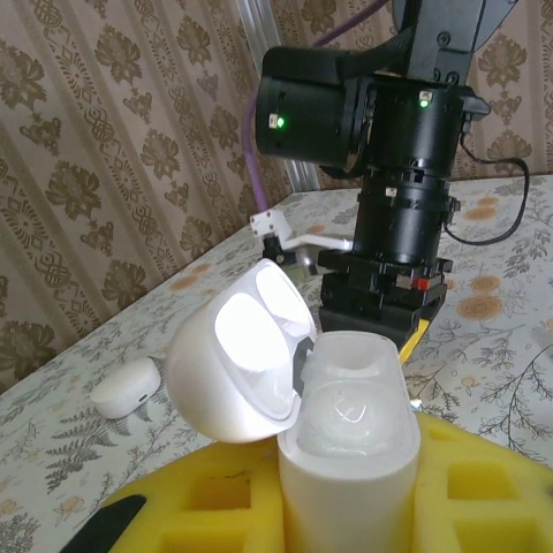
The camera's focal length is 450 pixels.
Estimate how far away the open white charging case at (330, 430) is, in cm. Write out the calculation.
Physical size: about 4.3 cm
Endpoints: (217, 296), (401, 515)
Size in the image = sqrt((401 - 217)^2 + (515 - 296)^2) = 286 px
Distance = focal length * physical size / size in the image = 450 * 4.3 / 286 = 6.8 cm
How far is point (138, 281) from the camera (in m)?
0.628
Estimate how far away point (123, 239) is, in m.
0.608
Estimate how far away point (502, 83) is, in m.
0.664
